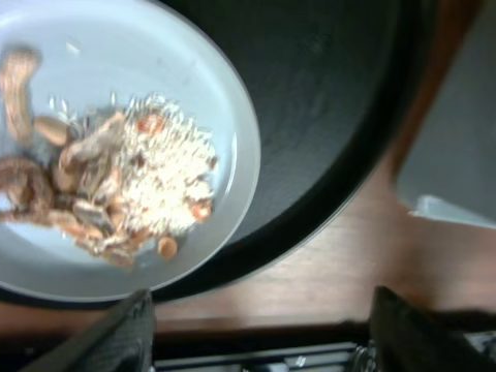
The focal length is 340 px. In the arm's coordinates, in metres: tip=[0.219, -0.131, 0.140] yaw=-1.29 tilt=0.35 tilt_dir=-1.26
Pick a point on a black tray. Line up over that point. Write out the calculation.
Black tray: pixel (324, 55)
Where the gripper would land: (187, 146)
Offset right in the picture ≈ 0.095 m
Offset up in the picture ≈ 0.055 m
Picture right, in the arm's axes = (cos(yaw), sin(yaw)) = (cos(-1.29), sin(-1.29)) = (0.277, -0.961)
Picture up, in the arm's axes = (-sin(yaw), cos(yaw)) = (0.961, 0.277)
Move = offset right × picture right + offset up × picture up = 0.095 × (0.277, -0.961) + 0.055 × (0.961, 0.277) = (0.079, -0.076) m
Target = tip + move = (0.219, -0.131) + (0.079, -0.076) = (0.298, -0.207) m
Length of the move = √(0.079² + (-0.076)²) = 0.110 m
Lined up before the move (within 0.02 m)? 0.110 ≥ 0.02, so no
